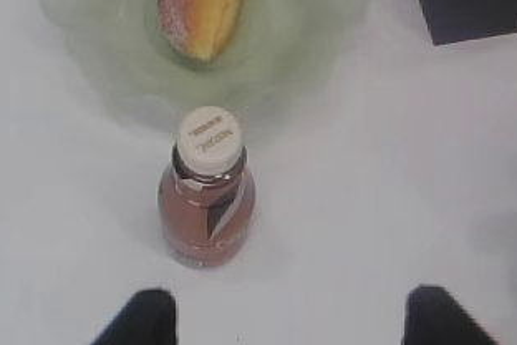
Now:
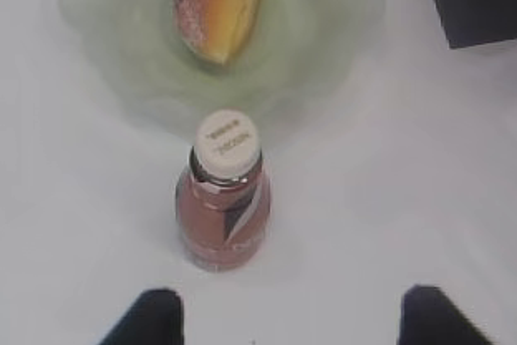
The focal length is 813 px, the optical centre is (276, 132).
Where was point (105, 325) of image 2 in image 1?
[88, 324]
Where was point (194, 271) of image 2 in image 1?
[179, 268]
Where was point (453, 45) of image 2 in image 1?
[436, 42]
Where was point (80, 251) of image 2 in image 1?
[63, 249]
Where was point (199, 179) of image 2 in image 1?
[182, 176]
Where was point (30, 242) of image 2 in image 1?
[12, 241]
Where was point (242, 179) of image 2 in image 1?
[225, 176]
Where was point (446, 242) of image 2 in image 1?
[430, 239]
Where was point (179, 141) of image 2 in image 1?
[162, 139]
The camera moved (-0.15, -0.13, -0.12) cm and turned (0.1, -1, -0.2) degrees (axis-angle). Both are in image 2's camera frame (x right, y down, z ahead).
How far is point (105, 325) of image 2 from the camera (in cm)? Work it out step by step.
Match in image 1: (88, 324)
Lens distortion: small
Corrected for the turn = (88, 324) rotated by (-0.1, 1, 0.2) degrees = (102, 324)
Disparity in x = 102 − 105 = -3 px, too small to triangulate
Depth ≈ 51.4 cm
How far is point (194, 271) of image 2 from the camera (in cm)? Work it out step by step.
Match in image 1: (179, 268)
Lens distortion: small
Corrected for the turn = (179, 268) rotated by (-0.1, 1, 0.2) degrees = (193, 269)
Disparity in y = 269 − 271 = -2 px, too small to triangulate
Depth ≈ 53.1 cm
